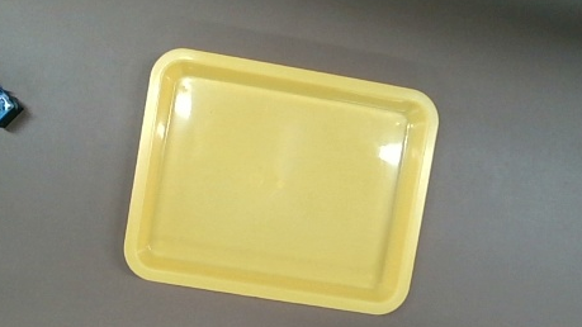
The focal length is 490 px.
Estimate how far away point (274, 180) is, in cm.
58.6
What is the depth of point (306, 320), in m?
0.596
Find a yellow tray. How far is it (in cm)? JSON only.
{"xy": [171, 99], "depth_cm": 57.4}
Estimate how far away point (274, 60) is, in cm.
58.1
